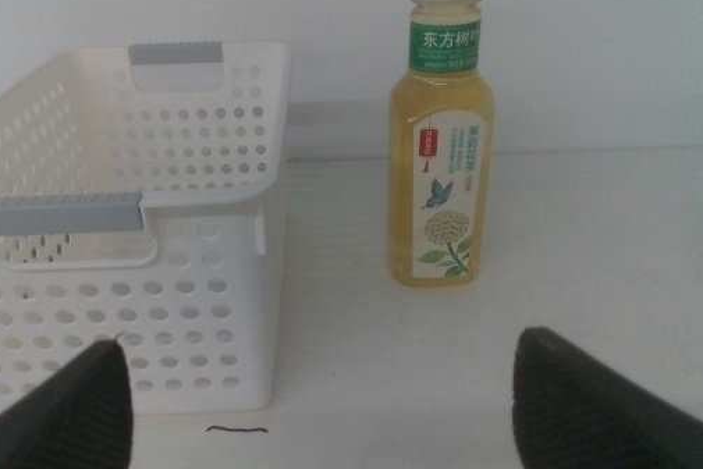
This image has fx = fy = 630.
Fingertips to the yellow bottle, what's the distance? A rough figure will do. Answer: Looks like 28 centimeters.
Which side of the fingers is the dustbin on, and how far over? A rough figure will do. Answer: Something like 9 centimeters to the left.
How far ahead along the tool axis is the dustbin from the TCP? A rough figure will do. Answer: Close to 41 centimeters.
